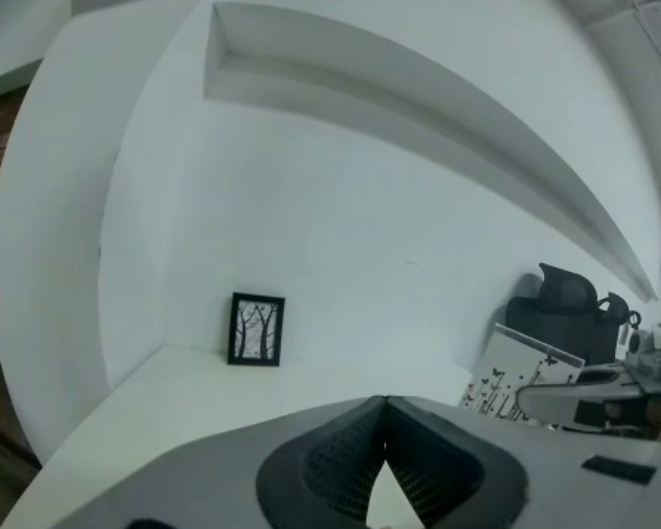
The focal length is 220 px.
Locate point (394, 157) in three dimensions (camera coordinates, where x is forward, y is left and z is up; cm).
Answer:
(52.4, -15.0, 27.6)

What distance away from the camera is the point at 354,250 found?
524 mm

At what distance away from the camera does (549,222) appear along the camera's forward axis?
2.092ft

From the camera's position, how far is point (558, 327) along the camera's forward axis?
527 millimetres

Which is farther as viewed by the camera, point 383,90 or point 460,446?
point 383,90

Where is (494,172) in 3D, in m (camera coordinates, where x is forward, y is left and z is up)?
(0.577, -0.514, 0.320)

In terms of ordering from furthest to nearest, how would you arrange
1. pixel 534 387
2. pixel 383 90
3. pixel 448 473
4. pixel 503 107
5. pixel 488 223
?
pixel 488 223 → pixel 383 90 → pixel 503 107 → pixel 534 387 → pixel 448 473

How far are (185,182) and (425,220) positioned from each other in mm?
575

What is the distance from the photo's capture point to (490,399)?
0.473ft

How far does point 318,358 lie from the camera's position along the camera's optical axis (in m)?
0.52

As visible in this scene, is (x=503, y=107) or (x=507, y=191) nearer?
(x=503, y=107)

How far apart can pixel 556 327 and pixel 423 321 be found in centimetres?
56.1

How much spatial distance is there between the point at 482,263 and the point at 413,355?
14.25 inches

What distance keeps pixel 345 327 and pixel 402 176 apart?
408mm

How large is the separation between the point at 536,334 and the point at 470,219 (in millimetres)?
467

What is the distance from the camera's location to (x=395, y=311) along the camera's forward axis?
54.8 centimetres

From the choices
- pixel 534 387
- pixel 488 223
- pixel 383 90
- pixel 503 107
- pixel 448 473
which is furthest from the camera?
pixel 488 223

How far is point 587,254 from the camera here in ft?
2.36

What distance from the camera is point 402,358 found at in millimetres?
560

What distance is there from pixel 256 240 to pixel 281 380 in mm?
297

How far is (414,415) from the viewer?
0.08 m

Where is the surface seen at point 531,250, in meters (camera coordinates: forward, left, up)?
(0.624, -0.743, 0.072)

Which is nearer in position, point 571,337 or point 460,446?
point 460,446
